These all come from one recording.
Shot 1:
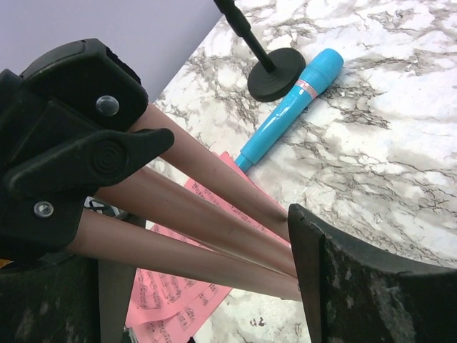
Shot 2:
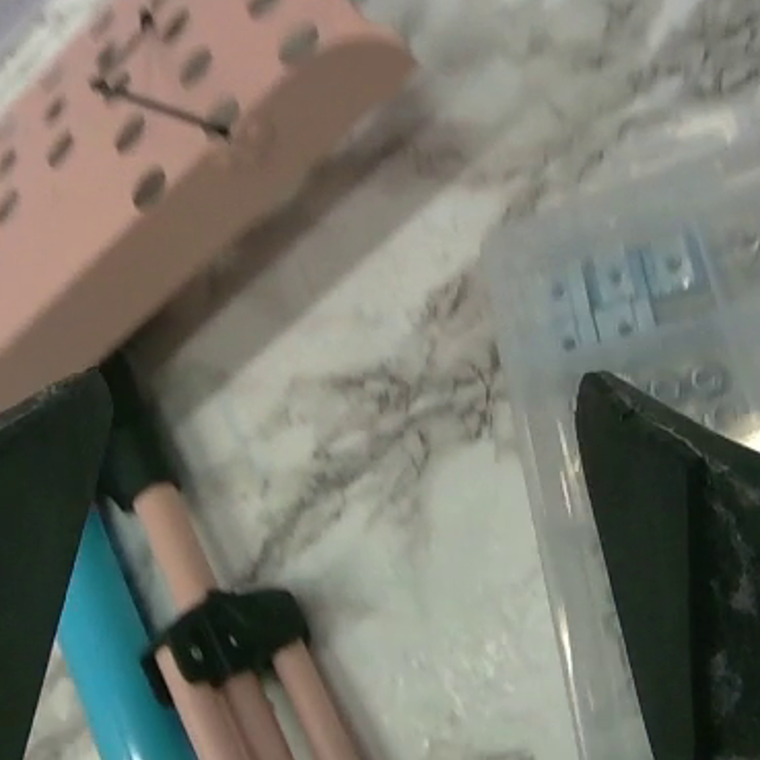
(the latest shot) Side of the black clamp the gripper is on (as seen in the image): right
